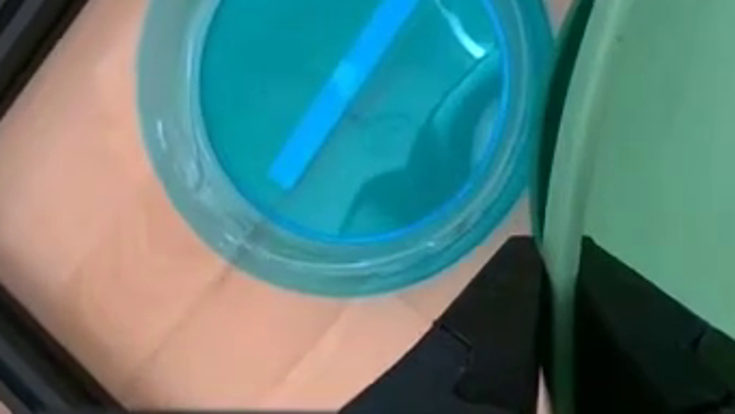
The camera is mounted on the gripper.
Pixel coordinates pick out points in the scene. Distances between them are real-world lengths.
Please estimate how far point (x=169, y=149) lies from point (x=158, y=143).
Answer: 5 millimetres.
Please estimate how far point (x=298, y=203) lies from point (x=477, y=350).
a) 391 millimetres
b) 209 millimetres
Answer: b)
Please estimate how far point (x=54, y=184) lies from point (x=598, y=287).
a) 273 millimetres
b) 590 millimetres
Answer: a)
